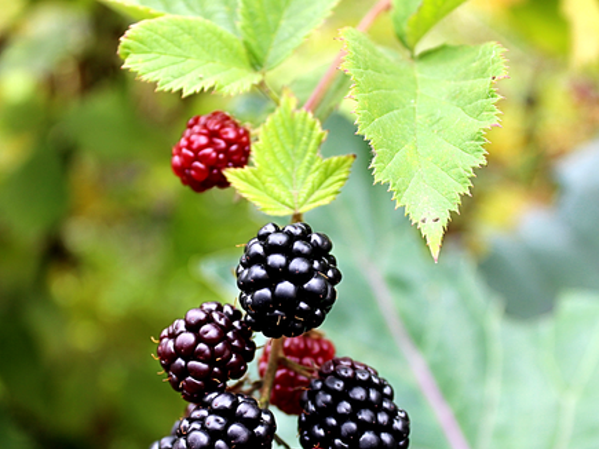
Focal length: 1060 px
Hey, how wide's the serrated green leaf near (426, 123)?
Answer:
1.0 inches
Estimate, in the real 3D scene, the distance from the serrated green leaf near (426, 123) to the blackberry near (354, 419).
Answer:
2.2 inches
